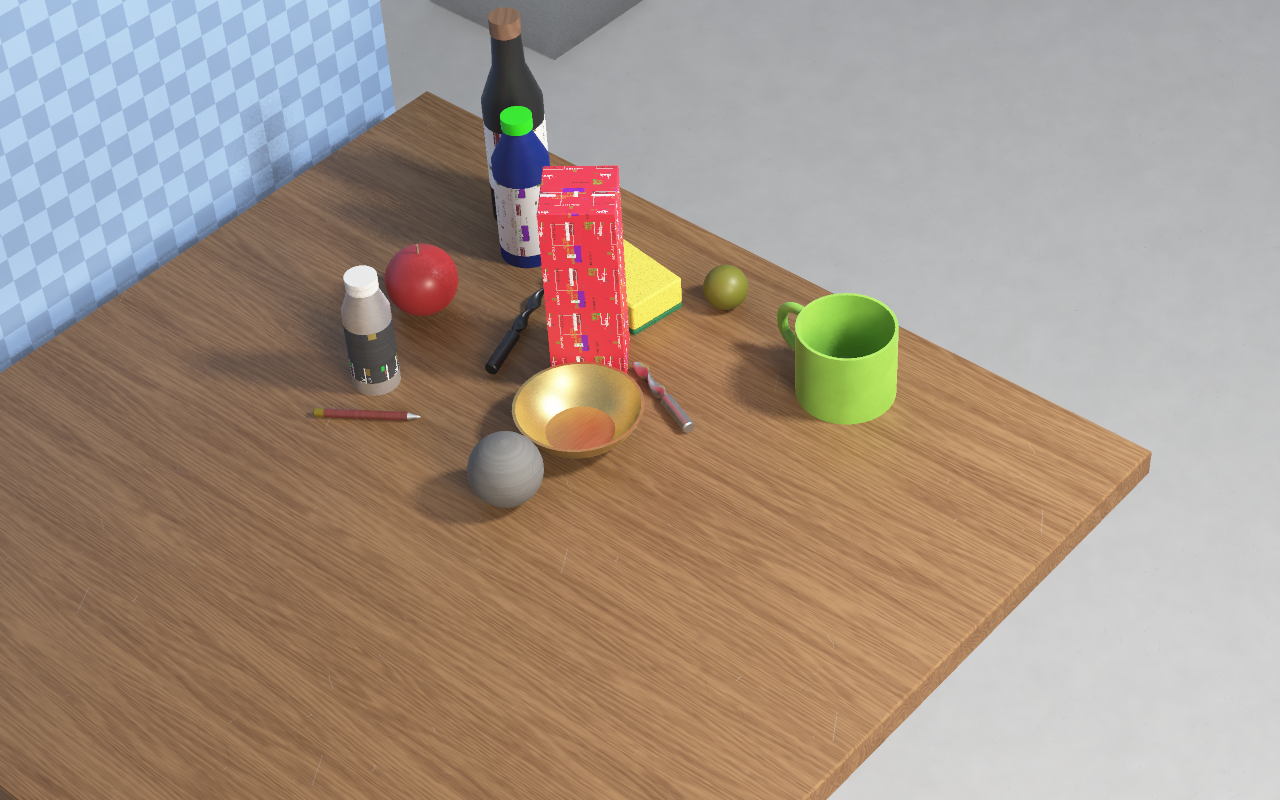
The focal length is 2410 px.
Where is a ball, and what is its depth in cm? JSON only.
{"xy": [505, 469], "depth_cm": 205.9}
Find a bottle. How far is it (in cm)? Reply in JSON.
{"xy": [518, 187], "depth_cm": 227.9}
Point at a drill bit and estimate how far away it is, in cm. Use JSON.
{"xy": [665, 398], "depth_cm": 218.2}
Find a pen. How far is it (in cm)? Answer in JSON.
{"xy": [363, 414], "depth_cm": 219.2}
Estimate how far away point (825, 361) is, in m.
2.119
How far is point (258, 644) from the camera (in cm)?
200.0
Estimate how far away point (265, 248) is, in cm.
238.8
